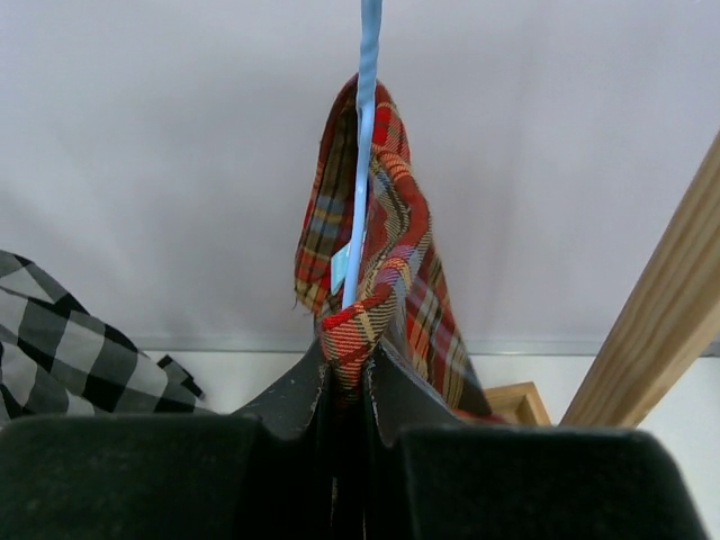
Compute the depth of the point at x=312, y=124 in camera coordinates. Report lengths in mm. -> About 436mm.
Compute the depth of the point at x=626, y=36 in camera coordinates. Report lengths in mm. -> About 357mm.
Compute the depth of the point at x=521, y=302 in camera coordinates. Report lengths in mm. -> About 601mm.
